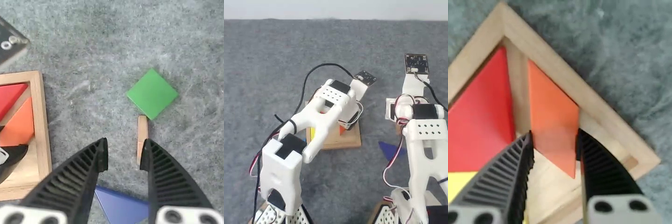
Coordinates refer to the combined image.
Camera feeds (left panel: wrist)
Operator: So how far away from us is the green square located at (152, 93) in this picture (metres)?
Robot: 0.196 m
Operator: As seen in the photo, which lies farther from the camera: the spot at (73, 174) or the spot at (186, 68)?
Robot: The spot at (186, 68)
Operator: how far apart the green square located at (152, 93) and the blue triangle located at (122, 206)
Answer in metres.
Robot: 0.108 m
Operator: how about the blue triangle located at (122, 206), is it farther than 0.4 m from the camera
True or false?
Robot: False
Operator: The spot at (65, 51) or the spot at (16, 158): which one is nearer the camera?
Robot: The spot at (16, 158)
Operator: Find the depth of the spot at (19, 82). Answer in metres.
Robot: 0.212 m
